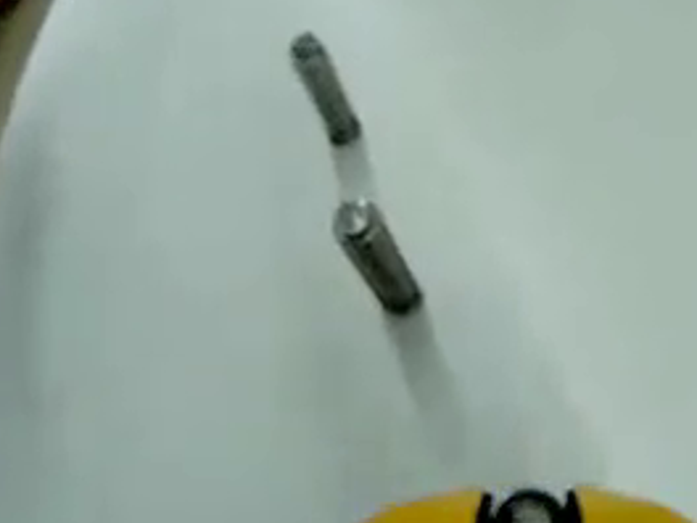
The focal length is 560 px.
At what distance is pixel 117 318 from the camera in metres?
0.253

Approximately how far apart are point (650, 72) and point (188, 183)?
23.4 cm

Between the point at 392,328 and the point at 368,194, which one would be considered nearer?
the point at 392,328

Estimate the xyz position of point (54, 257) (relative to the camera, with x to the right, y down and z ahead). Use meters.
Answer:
(-0.176, 0.000, 0.293)

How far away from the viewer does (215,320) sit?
0.232m

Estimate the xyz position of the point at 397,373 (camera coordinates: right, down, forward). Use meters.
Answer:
(0.016, 0.040, 0.194)

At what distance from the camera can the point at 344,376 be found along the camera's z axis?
0.200 metres

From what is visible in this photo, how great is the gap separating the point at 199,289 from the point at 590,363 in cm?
16.5

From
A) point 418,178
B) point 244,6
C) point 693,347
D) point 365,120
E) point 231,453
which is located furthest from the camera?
point 244,6

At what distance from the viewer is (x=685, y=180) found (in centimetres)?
18.8

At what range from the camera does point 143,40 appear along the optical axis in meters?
0.376

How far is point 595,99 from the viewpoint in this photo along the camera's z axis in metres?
0.220

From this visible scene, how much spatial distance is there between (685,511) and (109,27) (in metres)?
0.499

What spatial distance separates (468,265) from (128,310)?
0.533 ft

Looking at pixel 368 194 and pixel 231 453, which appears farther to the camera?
pixel 368 194

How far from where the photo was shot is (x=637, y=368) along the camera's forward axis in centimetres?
16.4

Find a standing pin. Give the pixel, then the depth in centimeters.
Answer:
(384,254), 16.9 centimeters

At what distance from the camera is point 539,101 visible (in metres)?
0.230
